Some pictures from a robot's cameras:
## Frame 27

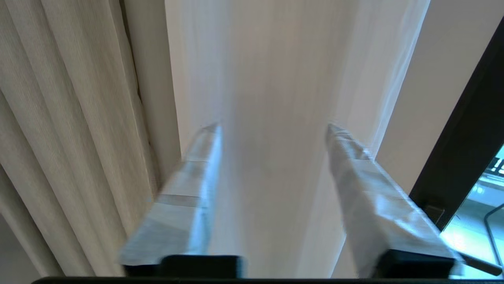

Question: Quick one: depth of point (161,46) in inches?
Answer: 12.1

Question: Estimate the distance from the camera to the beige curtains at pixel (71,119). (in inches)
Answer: 12.8

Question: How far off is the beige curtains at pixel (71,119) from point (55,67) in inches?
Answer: 2.5

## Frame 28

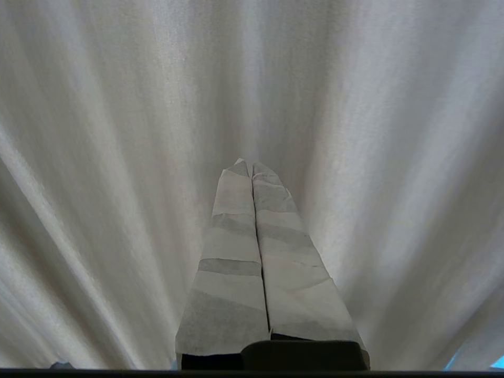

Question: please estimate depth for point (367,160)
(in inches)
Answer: 8.0

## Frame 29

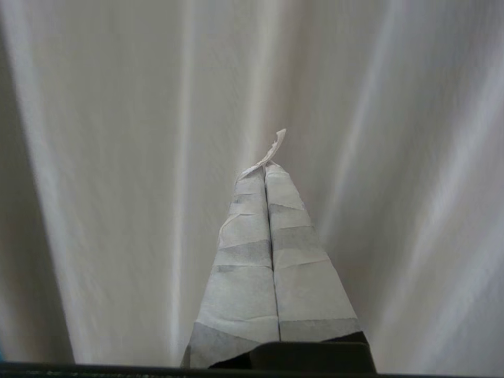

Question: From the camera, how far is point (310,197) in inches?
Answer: 15.8

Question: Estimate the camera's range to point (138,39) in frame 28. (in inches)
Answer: 6.0

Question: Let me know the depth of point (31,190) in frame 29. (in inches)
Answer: 15.1

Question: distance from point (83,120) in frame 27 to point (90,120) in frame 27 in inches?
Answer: 0.4

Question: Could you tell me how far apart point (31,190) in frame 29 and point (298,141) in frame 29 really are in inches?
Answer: 12.4

